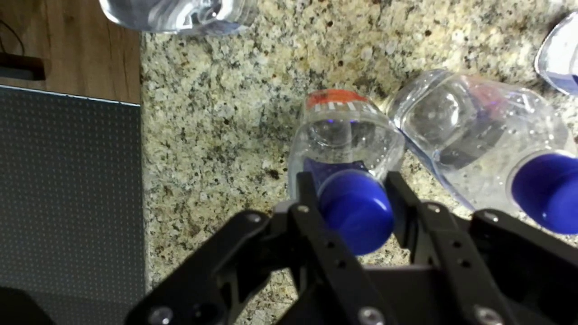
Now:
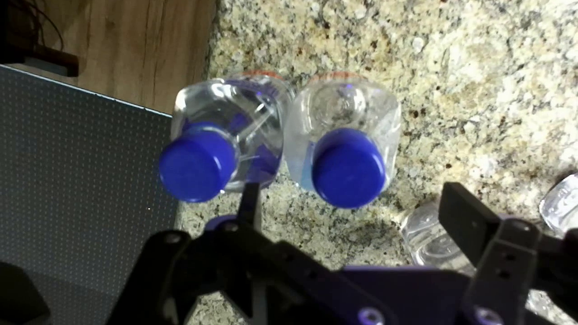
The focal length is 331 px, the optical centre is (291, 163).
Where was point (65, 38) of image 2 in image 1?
[25, 41]
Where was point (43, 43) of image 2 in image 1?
[3, 50]
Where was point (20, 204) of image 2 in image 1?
[9, 224]
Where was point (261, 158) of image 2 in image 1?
moved
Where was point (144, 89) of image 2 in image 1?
[116, 82]
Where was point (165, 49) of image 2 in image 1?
[130, 37]
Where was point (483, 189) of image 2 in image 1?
[470, 55]
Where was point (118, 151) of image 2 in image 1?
[101, 152]
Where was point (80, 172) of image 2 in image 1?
[65, 180]
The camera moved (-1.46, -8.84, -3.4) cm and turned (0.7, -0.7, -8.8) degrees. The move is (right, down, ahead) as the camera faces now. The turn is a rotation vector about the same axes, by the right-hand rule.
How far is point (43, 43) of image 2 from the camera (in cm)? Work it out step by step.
In image 1: (3, 50)
Lens distortion: small
Corrected for the turn = (3, 50) rotated by (-0.7, 0.7, 8.8) degrees = (31, 14)
Shift in y = 14 − 43 = -29 px
Pixels from centre = 14 − 163 = -149 px
Depth = (focal length × move down − pixels from centre × move ahead) / shift = (331 × (-8.84) − (-149) × (-3.4)) / (-29) = (-2926.04 − 506.6) / (-29) = -3432.64 / (-29) = 118.4 cm
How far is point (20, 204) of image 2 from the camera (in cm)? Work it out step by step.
In image 1: (9, 224)
Lens distortion: small
Corrected for the turn = (9, 224) rotated by (-0.7, 0.7, 8.8) degrees = (9, 184)
Shift in y = 184 − 204 = -20 px
Pixels from centre = 184 − 163 = 21 px
Depth = (focal length × move down − pixels from centre × move ahead) / shift = (331 × (-8.84) − 21 × (-3.4)) / (-20) = (-2926.04 − (-71.4)) / (-20) = -2854.64 / (-20) = 142.7 cm
